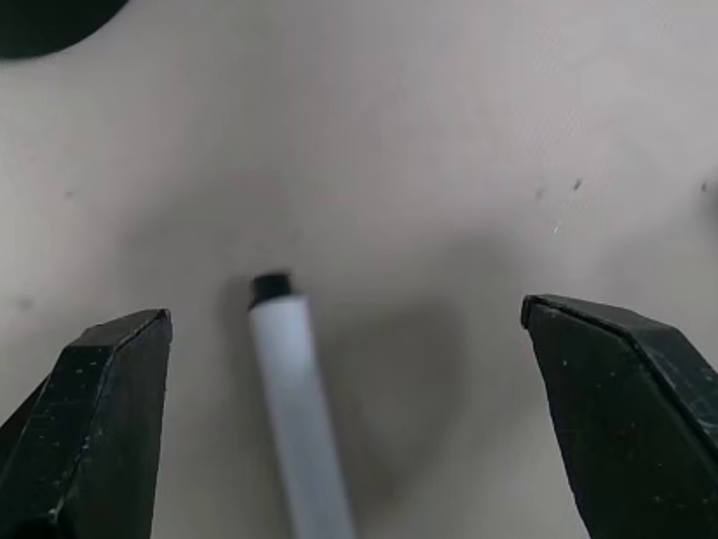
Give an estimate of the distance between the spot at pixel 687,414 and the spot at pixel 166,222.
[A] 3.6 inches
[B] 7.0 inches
[A] 3.6 inches
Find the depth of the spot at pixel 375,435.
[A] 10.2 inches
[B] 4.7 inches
[B] 4.7 inches
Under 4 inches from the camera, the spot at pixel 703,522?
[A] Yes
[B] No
[A] Yes
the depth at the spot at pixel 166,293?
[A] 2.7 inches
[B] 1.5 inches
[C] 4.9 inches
[C] 4.9 inches
